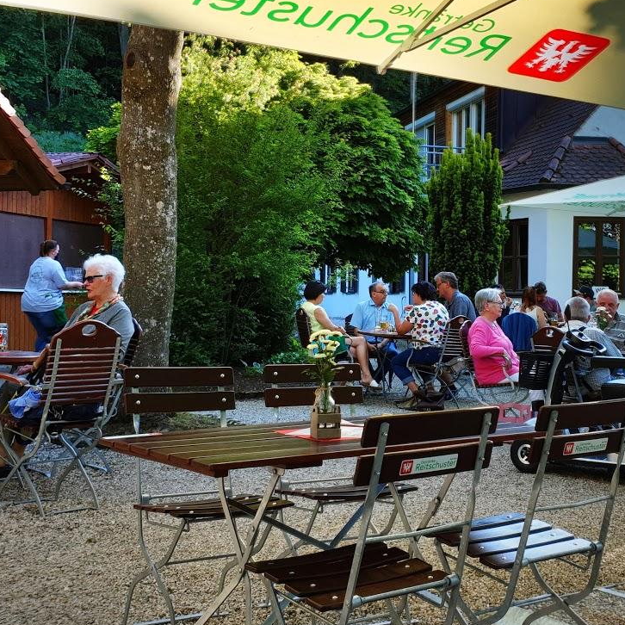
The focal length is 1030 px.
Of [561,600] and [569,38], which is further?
[569,38]

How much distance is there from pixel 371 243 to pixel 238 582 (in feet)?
60.4

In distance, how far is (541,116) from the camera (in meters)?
26.0

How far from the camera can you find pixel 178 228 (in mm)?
13555

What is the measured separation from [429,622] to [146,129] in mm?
5827

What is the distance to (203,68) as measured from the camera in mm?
15336

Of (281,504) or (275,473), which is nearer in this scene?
(275,473)

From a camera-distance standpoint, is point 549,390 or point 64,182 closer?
point 549,390

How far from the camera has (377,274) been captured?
71.4 ft

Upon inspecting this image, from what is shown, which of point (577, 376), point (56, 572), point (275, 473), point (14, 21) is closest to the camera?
point (275, 473)

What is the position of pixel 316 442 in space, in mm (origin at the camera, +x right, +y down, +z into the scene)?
(13, 460, 3655)

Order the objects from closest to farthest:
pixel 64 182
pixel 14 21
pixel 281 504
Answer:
pixel 281 504 < pixel 64 182 < pixel 14 21

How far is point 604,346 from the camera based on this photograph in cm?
810

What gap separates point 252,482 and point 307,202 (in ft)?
24.0

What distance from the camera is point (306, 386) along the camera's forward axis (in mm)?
4766

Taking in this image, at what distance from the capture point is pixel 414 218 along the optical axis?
2194cm

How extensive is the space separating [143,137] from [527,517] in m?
6.40

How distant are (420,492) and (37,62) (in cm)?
2835

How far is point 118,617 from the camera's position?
4063 mm

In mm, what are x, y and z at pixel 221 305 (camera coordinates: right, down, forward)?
(-1215, -98, 13670)

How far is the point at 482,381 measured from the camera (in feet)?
28.7

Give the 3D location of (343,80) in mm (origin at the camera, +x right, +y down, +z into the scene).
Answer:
(642, -4774, 21117)

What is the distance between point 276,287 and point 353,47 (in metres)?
9.38
